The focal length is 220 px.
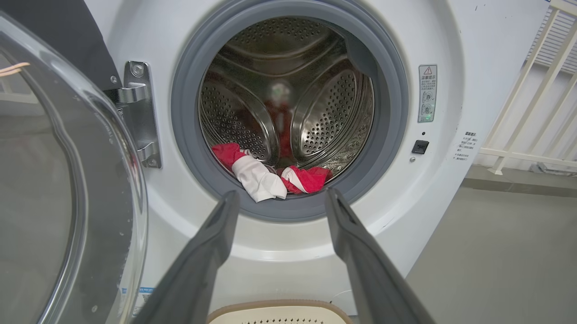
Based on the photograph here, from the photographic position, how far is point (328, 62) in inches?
21.76

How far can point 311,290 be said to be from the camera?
436 millimetres

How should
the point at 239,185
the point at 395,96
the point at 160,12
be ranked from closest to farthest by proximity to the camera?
1. the point at 160,12
2. the point at 395,96
3. the point at 239,185

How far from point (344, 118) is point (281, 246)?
402mm

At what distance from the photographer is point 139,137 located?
0.887ft

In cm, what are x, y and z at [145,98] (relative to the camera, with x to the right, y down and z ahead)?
(-16.8, -7.0, 25.3)

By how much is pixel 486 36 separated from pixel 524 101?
128.4cm

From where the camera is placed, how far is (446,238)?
0.835 m

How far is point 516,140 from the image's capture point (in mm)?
1148

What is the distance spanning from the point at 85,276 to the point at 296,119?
0.529 m

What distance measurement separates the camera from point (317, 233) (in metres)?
0.396

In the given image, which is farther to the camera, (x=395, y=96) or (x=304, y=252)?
(x=304, y=252)

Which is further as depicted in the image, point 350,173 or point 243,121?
point 243,121

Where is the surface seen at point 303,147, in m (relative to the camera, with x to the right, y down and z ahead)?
(0.044, -0.027, 0.662)

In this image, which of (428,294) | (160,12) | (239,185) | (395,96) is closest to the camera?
(160,12)

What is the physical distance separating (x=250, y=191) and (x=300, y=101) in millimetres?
319

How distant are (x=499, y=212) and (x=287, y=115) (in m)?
1.188

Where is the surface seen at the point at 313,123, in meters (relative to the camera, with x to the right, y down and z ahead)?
(0.072, -0.095, 0.632)

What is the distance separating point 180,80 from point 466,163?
0.429 m

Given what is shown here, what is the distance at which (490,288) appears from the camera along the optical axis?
646 mm

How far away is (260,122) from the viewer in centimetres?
62.1

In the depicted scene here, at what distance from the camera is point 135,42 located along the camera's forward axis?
0.753 feet

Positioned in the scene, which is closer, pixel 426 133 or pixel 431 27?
pixel 431 27
